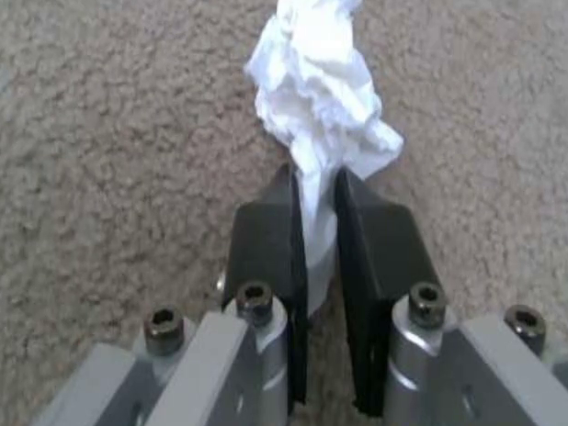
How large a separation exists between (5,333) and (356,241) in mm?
80

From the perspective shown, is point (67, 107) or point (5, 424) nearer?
point (5, 424)

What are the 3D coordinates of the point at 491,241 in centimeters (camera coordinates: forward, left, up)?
(12.7, -5.8, -0.6)

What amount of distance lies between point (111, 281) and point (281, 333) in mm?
47

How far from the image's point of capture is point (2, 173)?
110mm

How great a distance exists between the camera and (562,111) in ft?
0.485

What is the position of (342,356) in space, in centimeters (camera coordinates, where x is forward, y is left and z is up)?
(11.7, -1.5, -2.8)

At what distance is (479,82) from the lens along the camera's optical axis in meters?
0.146

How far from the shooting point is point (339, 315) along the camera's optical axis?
0.388ft

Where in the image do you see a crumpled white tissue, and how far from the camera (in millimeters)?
(317,70), 118 millimeters

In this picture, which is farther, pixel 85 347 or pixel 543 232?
pixel 543 232

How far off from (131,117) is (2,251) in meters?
0.040

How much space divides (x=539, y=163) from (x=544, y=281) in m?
0.029

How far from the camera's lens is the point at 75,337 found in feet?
0.334

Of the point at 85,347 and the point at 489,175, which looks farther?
the point at 489,175

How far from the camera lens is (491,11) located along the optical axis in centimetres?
15.7

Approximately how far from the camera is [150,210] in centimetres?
11.4

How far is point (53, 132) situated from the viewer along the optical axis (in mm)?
116
